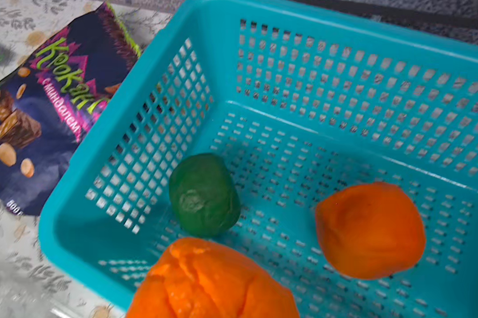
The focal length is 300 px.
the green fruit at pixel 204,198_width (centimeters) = 5.4
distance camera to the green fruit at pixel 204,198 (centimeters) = 24.1
